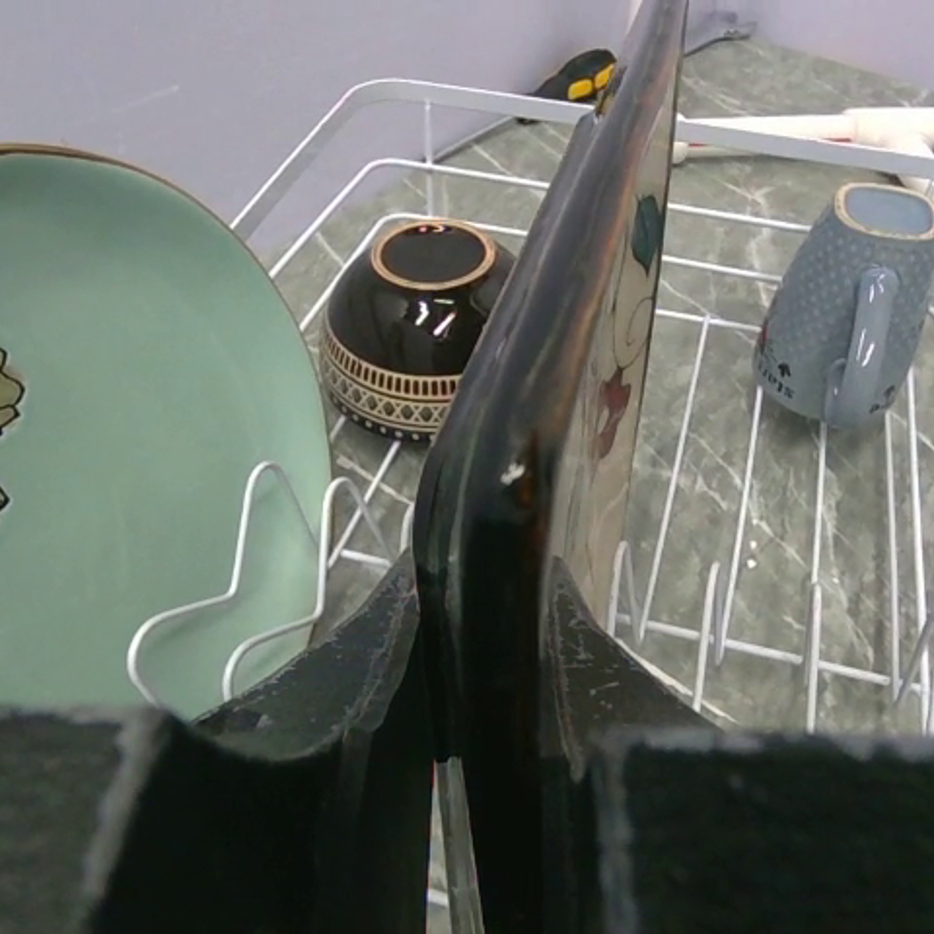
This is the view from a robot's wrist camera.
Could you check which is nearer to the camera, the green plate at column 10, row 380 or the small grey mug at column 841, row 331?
green plate
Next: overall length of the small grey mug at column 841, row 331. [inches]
4.0
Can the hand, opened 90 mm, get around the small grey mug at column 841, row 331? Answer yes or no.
Yes
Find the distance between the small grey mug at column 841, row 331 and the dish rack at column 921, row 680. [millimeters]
143
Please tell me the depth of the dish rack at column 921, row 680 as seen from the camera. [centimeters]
32.4
